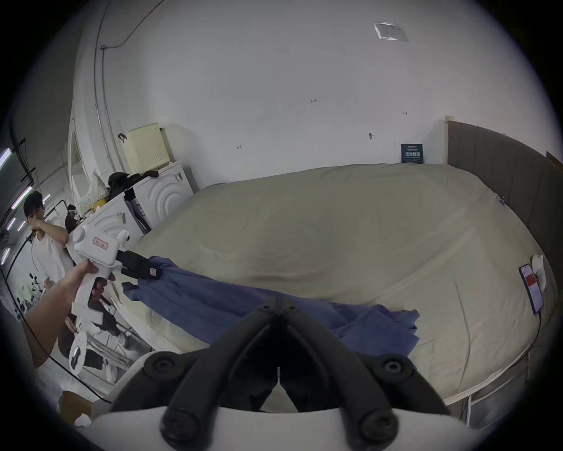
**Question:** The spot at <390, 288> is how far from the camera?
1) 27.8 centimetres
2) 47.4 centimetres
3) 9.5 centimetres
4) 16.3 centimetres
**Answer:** 1)

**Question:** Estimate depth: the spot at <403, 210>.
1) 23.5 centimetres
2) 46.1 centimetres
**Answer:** 2)

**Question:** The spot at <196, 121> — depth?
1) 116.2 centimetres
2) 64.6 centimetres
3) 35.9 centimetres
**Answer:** 1)

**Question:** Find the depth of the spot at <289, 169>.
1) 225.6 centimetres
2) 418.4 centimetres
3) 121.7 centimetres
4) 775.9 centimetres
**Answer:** 3)

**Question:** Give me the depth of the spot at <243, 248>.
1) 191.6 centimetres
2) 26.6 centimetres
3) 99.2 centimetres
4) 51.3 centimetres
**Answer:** 4)

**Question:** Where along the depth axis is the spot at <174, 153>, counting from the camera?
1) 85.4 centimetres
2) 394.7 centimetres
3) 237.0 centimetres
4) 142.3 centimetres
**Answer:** 4)

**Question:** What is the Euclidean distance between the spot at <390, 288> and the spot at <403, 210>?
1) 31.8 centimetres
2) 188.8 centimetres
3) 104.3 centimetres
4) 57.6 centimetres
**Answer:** 1)

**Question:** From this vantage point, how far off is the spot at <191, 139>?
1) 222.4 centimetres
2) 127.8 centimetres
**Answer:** 2)

